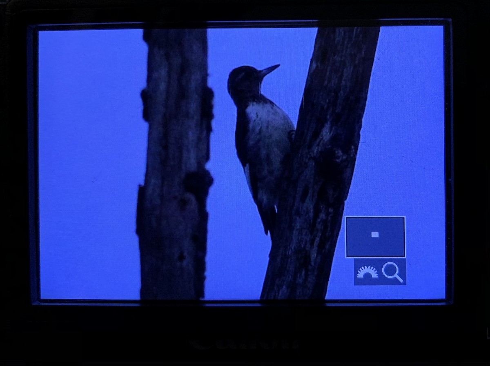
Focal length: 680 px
**Question:** the surface at column 339, row 225 further than 9 inches from cam
Yes or no?
**Answer:** no

**Question:** Depth to the surface at column 59, row 18, please. (Unit: inches)
**Answer:** around 4.3 inches

**Question:** Determine whether the screen bezel at column 239, row 25 is positioned at a distance of less than 2.1 inches from the camera. Yes or no?
**Answer:** no

**Question:** In this picture, how far from the camera is the surface at column 346, row 256 (inches)?
**Answer:** around 4.3 inches

**Question:** Depth to the surface at column 396, row 287, please. (Unit: inches)
**Answer:** around 4.3 inches

